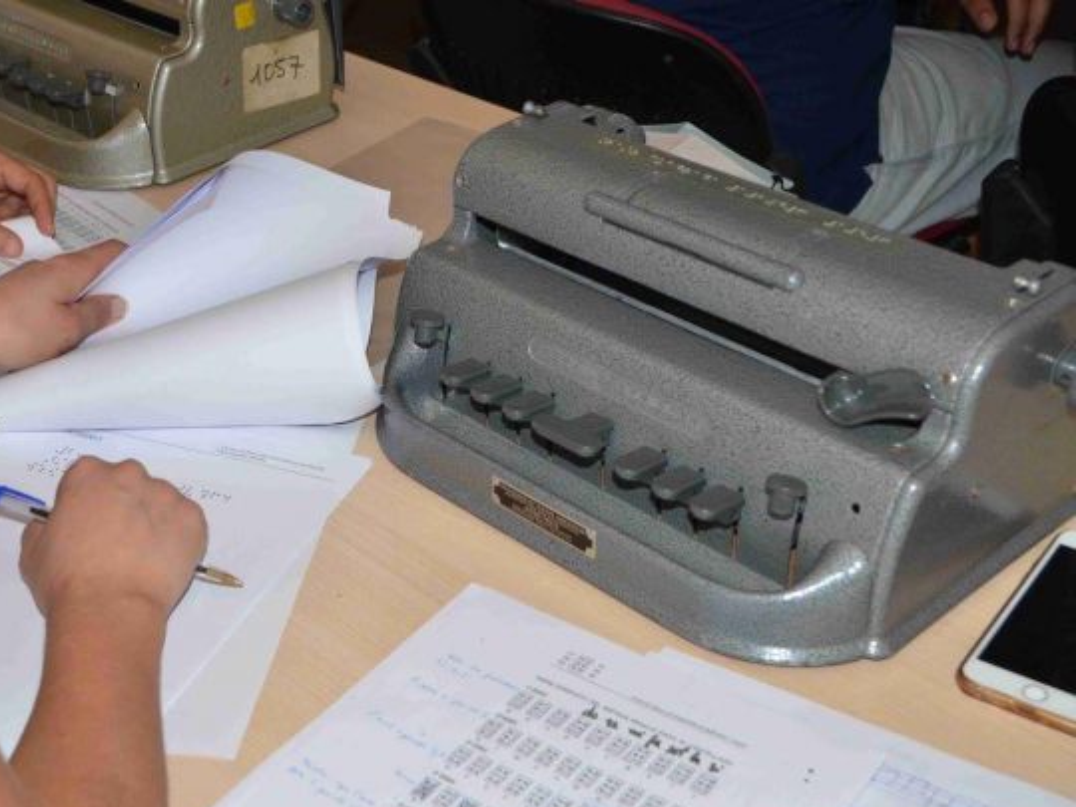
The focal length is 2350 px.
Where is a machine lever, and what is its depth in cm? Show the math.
Location: (875, 397)
Edges: (819, 399), (933, 397)
Size in the image = √((933 - 819)² + (399 - 397)²) = 114 px
Actual size ≈ 4.7 cm
Distance from the camera = focal length × actual size / size in the image = 2350 × 4.7 / 114 = 96.9 cm
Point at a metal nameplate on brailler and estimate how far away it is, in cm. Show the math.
Location: (544, 519)
Edges: (493, 487), (596, 548)
Size in the image = √((596 - 493)² + (548 - 487)²) = 120 px
Actual size ≈ 5.4 cm
Distance from the camera = focal length × actual size / size in the image = 2350 × 5.4 / 120 = 105.8 cm
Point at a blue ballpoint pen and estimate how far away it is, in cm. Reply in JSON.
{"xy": [42, 511], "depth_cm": 106.9}
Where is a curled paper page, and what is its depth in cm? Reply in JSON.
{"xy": [214, 365], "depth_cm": 113.7}
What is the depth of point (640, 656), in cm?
100.2
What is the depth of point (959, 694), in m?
0.985
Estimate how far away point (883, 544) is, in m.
0.973
